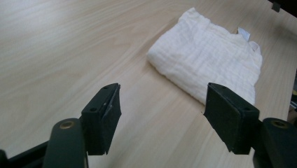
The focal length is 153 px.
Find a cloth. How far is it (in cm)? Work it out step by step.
Location: (206, 63)
Opposite edges: (167, 31), (255, 91)
Span in the image = sqrt((255 - 167)^2 + (91 - 31)^2) = 107 px
Physical span ≈ 15.0 cm
Depth = focal length * physical span / span in the image = 153 * 15.0 / 107 = 21.4 cm
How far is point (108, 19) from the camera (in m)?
0.234
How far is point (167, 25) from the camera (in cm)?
26.0
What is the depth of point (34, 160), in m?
0.059
